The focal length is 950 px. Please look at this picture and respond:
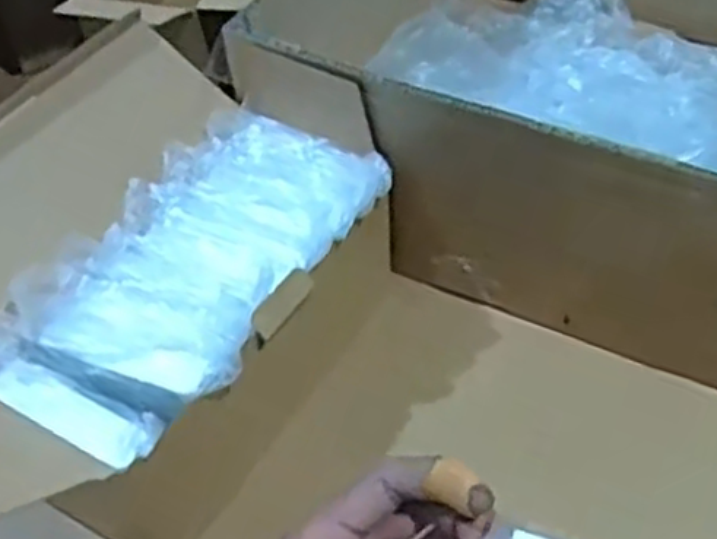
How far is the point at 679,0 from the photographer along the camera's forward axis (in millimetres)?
704

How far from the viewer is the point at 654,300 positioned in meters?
0.495

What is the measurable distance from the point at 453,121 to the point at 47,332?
0.726 feet

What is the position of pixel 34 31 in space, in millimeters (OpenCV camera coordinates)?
(-258, -189, 749)

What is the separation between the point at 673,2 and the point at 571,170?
1.050 ft

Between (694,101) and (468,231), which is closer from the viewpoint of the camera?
(468,231)

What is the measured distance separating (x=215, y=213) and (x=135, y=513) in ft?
0.520

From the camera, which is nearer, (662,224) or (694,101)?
(662,224)

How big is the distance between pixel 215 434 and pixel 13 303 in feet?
0.431

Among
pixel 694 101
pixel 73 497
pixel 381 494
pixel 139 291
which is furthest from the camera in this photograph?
pixel 694 101

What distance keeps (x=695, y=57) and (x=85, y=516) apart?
50.9 centimetres

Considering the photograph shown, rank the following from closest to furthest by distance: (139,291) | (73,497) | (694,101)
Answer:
(139,291) < (73,497) < (694,101)

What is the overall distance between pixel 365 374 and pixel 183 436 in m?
0.105

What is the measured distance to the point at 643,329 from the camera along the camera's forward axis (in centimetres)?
51.5

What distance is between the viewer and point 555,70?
572 mm

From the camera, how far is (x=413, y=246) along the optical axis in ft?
1.798

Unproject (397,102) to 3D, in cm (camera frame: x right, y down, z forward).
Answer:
(2.0, -8.7, 48.8)

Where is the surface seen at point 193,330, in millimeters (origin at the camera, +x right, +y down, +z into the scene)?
(-75, 27, 434)

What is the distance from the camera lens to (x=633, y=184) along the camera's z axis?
44.9 cm

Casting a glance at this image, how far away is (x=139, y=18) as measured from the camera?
544 millimetres

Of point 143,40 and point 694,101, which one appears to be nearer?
point 143,40

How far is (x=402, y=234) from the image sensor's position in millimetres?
546

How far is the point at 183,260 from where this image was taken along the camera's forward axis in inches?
18.84
